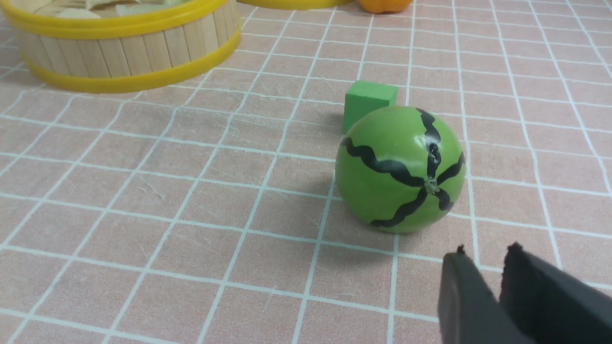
The true width of the toy watermelon is seven centimetres.
